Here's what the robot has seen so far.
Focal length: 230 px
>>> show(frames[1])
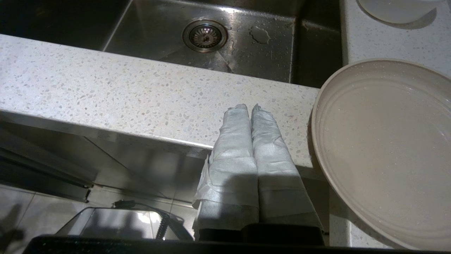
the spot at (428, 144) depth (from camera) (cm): 24.5
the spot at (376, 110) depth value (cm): 26.3
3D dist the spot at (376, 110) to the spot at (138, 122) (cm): 27.4
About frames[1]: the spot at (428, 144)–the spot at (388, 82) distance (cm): 8.1
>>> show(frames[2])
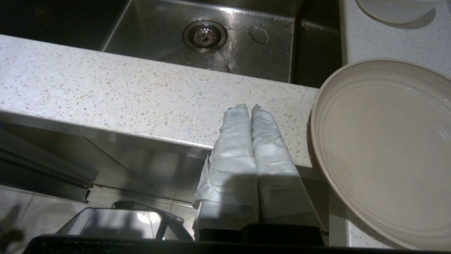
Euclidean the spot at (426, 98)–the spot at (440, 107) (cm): 1.6
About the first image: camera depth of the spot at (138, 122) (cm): 25.1
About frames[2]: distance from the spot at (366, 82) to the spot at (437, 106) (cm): 8.2
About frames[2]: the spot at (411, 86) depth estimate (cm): 26.8
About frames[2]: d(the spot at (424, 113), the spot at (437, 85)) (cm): 3.5
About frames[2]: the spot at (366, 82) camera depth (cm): 27.1
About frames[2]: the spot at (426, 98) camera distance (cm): 26.3
